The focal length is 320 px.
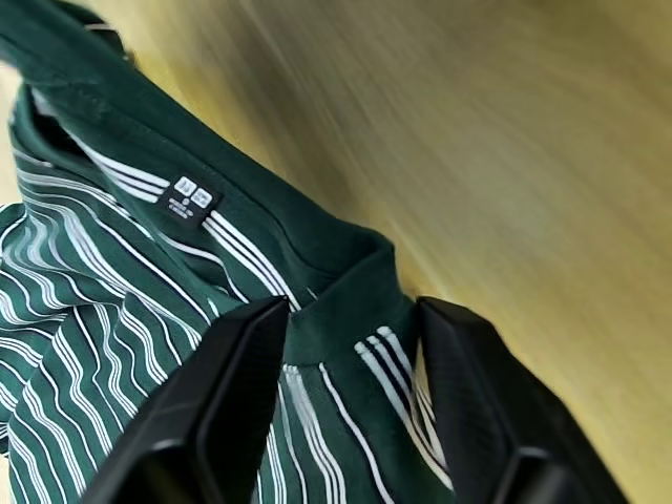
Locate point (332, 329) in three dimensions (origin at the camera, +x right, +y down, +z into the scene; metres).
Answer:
(-0.002, 0.018, 0.103)

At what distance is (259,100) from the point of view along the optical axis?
0.528 ft

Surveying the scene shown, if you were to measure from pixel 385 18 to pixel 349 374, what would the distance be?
0.139 meters

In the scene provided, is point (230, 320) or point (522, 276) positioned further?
point (522, 276)

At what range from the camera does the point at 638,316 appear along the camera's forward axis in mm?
91

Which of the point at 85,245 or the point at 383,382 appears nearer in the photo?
the point at 383,382

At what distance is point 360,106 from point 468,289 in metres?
0.088

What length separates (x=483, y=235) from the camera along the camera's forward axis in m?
0.111

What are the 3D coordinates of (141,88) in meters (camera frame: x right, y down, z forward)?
(-0.060, -0.056, 0.097)

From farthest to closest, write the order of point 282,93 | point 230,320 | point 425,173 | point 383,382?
point 282,93
point 425,173
point 383,382
point 230,320

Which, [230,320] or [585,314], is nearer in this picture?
[230,320]

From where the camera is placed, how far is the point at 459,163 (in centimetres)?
11.5

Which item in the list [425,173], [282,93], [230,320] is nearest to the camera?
[230,320]

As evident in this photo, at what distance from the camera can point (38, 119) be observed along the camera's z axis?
13.4 centimetres

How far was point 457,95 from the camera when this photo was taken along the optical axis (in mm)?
116

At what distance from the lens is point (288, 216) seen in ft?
0.326

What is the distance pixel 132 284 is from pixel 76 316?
0.066 meters

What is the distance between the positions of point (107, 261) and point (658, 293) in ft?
0.750

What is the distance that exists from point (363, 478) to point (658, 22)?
163 mm

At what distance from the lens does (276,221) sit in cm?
10.1

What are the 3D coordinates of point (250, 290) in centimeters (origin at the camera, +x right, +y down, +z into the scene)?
(-3.3, 0.6, 11.5)

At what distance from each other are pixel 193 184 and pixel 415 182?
8.0 centimetres

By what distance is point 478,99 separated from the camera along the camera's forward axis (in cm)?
11.2
